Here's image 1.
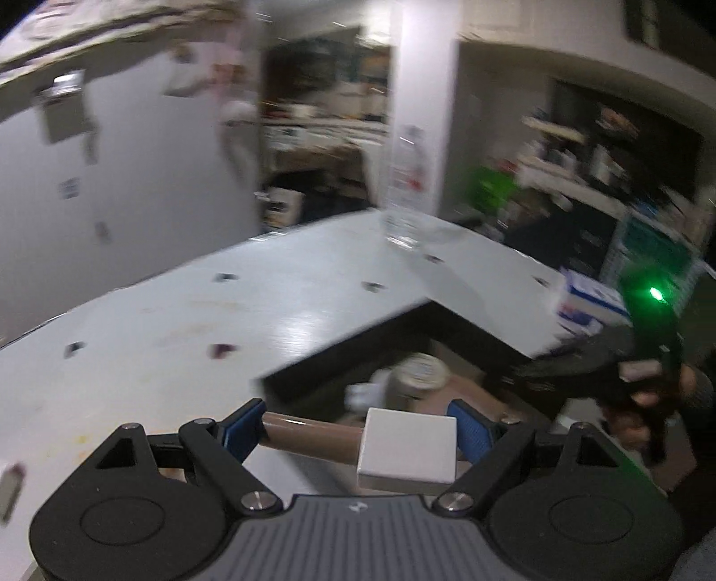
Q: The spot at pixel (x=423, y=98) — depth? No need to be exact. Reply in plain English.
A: About 1551 mm.
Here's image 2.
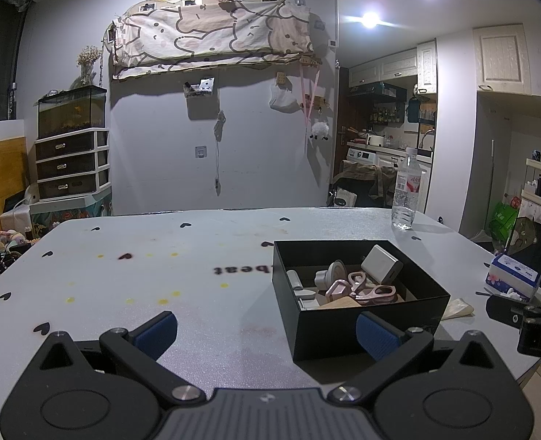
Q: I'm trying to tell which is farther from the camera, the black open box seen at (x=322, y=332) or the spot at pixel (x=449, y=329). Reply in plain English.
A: I think the spot at pixel (x=449, y=329).
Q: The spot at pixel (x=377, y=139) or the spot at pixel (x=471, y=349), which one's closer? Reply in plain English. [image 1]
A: The spot at pixel (x=471, y=349) is the nearer one.
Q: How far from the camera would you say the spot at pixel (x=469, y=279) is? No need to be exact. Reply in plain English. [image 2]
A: Estimated at 444 mm.
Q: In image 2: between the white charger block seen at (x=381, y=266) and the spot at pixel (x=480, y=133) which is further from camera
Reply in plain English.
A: The spot at pixel (x=480, y=133) is farther.
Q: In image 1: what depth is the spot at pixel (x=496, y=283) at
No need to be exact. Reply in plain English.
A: Approximately 527 mm.
